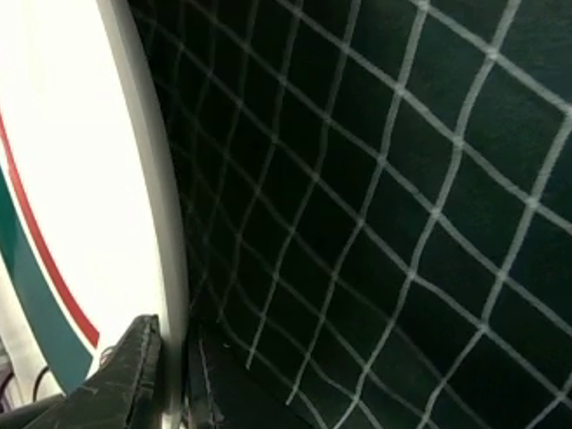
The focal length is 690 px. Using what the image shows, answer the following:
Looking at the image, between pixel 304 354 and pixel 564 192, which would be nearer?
pixel 564 192

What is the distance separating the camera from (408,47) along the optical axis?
5.02 inches

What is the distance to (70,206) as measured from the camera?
0.22 metres

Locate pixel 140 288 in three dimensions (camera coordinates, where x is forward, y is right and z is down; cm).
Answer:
(18.4, -4.0, 2.0)

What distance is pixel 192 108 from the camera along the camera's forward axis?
0.679 feet

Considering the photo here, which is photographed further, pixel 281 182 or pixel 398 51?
pixel 281 182

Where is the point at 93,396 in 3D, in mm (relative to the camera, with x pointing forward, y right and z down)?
(91, -26, 25)

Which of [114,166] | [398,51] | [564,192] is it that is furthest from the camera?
[114,166]

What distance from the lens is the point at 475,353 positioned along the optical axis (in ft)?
0.44

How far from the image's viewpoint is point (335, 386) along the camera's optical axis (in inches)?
7.12

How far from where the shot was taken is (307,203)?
16.8 cm

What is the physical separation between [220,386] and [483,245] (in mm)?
55

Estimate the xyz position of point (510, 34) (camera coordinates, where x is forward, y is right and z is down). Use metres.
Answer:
(0.110, 0.033, -0.027)

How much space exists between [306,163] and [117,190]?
52 millimetres

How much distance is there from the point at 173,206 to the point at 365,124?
0.149 ft

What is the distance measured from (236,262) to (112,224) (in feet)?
0.13

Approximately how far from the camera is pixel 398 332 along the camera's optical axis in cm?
15.4

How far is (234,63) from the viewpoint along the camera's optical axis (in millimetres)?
180

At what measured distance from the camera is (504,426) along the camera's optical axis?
0.440ft

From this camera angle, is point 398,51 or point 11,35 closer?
point 398,51

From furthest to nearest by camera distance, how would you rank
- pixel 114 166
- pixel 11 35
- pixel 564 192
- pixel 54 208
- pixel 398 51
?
1. pixel 54 208
2. pixel 11 35
3. pixel 114 166
4. pixel 398 51
5. pixel 564 192

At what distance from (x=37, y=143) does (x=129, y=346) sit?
0.451 ft

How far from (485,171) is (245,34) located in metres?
0.08
